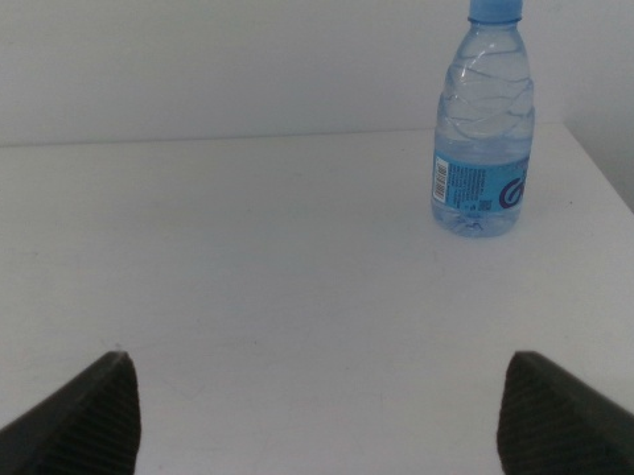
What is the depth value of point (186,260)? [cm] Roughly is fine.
43 cm.

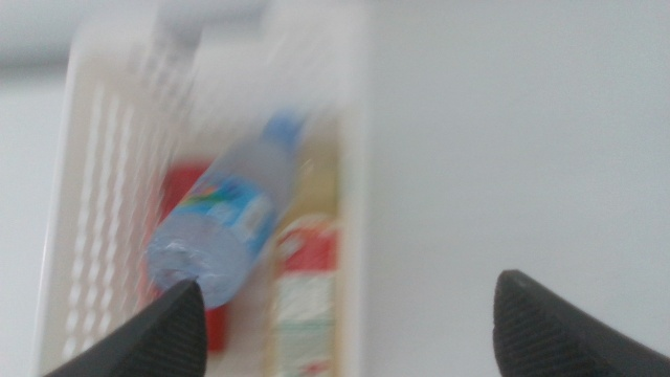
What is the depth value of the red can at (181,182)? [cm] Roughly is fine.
38 cm.

